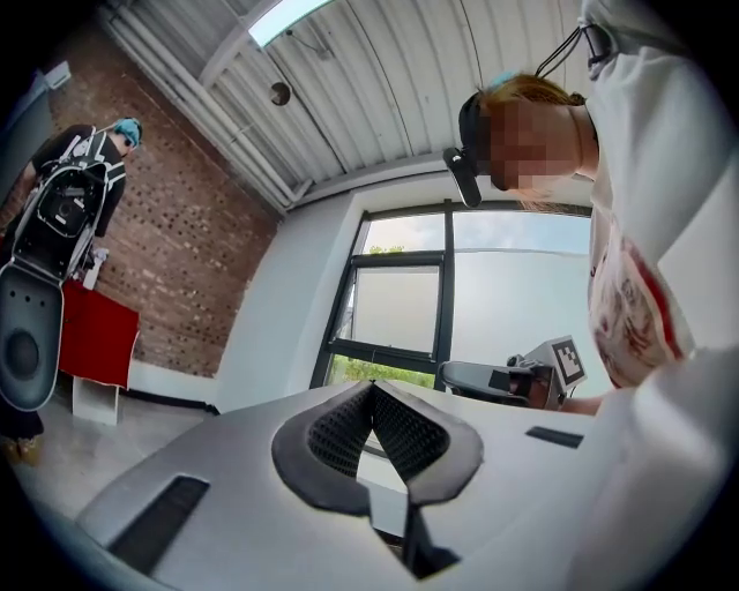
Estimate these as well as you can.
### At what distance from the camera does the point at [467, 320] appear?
The distance from the camera to the point at [467, 320] is 1.15 metres.

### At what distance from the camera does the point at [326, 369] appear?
The distance from the camera to the point at [326, 369] is 1.38 metres.

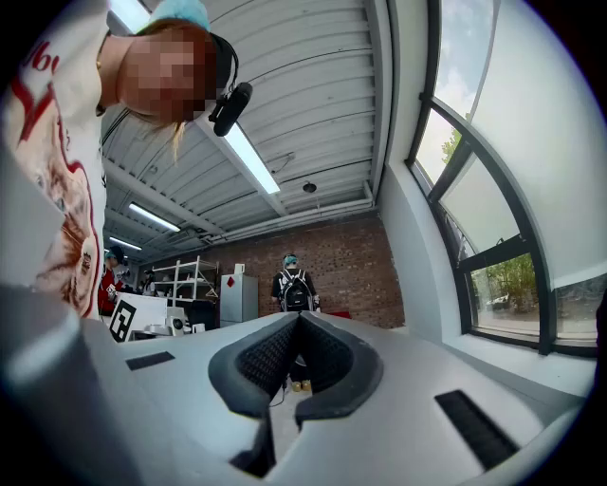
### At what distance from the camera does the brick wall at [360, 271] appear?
The distance from the camera to the brick wall at [360, 271] is 2.44 metres.

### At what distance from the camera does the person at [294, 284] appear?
The distance from the camera to the person at [294, 284] is 1.59 metres.

